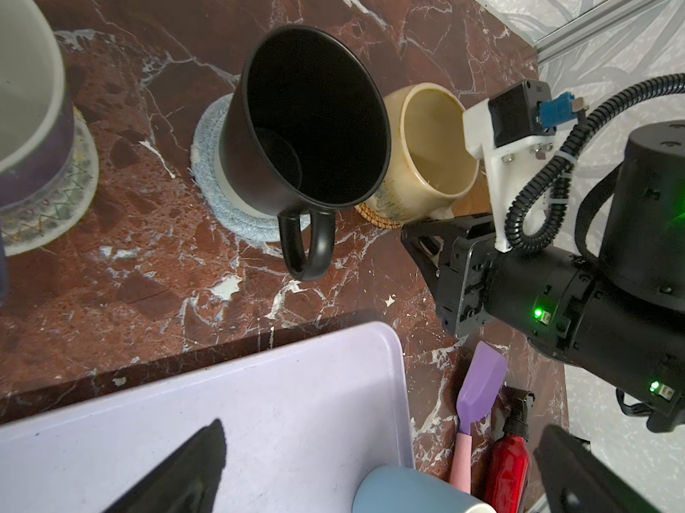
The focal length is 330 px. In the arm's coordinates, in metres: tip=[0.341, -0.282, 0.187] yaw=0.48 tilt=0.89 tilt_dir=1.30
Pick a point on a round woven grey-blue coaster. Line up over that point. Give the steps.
Round woven grey-blue coaster: pixel (214, 191)
Going straight down, the gripper lands at: (220, 369)
Error right in the image ≈ -0.009 m
Error up in the image ≈ 0.114 m
Image right, in the arm's axes = (cos(yaw), sin(yaw)) = (cos(0.48), sin(0.48)) = (0.887, 0.462)
Image up, in the arm's axes = (-sin(yaw), cos(yaw)) = (-0.462, 0.887)
Move = error right · image right + error up · image up = -0.009 · (0.887, 0.462) + 0.114 · (-0.462, 0.887) = (-0.061, 0.097) m
Goal = tip + move = (0.341, -0.282) + (-0.061, 0.097) = (0.280, -0.185) m
Length of the move = √((-0.061)² + 0.097²) = 0.115 m
Lined up before the move (within 0.02 m)? 0.115 ≥ 0.02, so no
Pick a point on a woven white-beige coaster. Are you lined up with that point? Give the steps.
Woven white-beige coaster: pixel (69, 191)
Going straight down, the gripper lands at: (220, 369)
Error right in the image ≈ -0.082 m
Error up in the image ≈ 0.098 m
Image right, in the arm's axes = (cos(yaw), sin(yaw)) = (cos(0.48), sin(0.48)) = (0.887, 0.462)
Image up, in the arm's axes = (-sin(yaw), cos(yaw)) = (-0.462, 0.887)
Move = error right · image right + error up · image up = -0.082 · (0.887, 0.462) + 0.098 · (-0.462, 0.887) = (-0.118, 0.049) m
Goal = tip + move = (0.341, -0.282) + (-0.118, 0.049) = (0.223, -0.233) m
Length of the move = √((-0.118)² + 0.049²) = 0.128 m
Lined up (within 0.02 m)? 0.128 ≥ 0.02, so no
